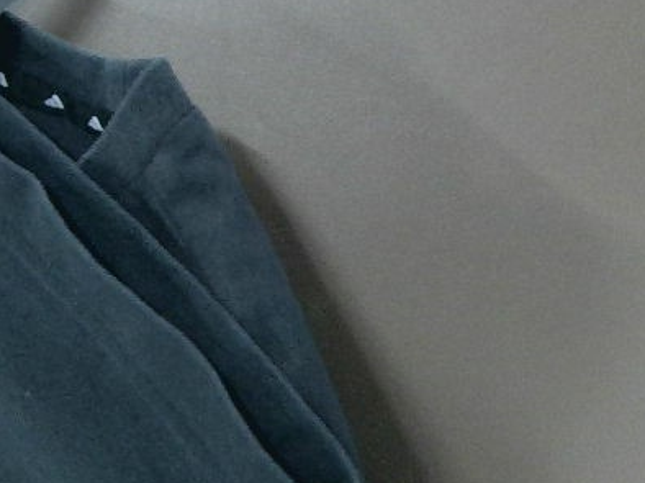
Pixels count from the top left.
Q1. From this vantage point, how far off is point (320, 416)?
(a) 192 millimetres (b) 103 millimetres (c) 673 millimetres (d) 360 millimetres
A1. (a) 192 millimetres

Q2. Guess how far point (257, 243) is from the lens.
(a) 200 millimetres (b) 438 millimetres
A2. (a) 200 millimetres

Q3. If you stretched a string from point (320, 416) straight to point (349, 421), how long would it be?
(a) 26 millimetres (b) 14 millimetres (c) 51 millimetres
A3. (a) 26 millimetres

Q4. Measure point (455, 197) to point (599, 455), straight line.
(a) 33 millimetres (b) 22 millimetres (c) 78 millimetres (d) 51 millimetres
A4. (c) 78 millimetres

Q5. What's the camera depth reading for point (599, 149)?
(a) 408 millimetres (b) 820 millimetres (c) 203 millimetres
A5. (c) 203 millimetres

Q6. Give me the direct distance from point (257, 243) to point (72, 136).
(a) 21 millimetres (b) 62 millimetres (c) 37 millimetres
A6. (b) 62 millimetres

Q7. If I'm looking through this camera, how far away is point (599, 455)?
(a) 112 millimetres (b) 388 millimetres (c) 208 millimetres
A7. (c) 208 millimetres

